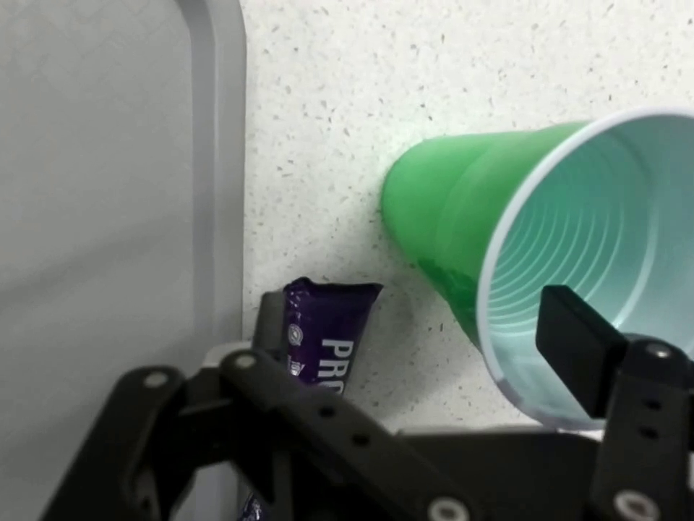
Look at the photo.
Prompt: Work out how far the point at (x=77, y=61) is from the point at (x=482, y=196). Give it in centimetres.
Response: 15.6

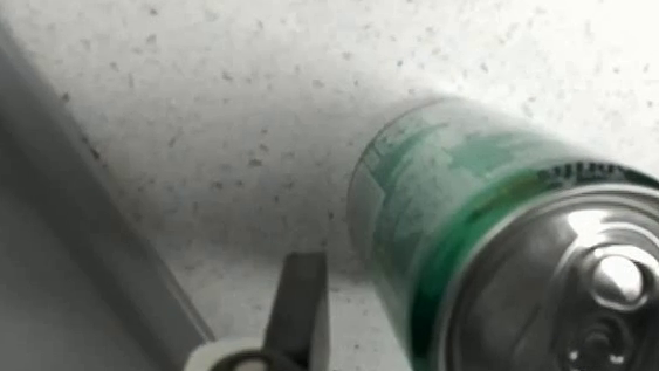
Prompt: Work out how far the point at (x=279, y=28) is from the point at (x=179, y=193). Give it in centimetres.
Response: 5.0

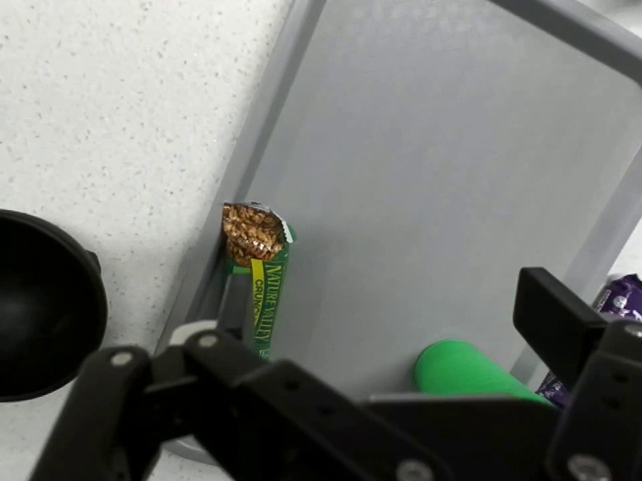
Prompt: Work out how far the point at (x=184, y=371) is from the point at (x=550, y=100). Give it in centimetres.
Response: 34.7

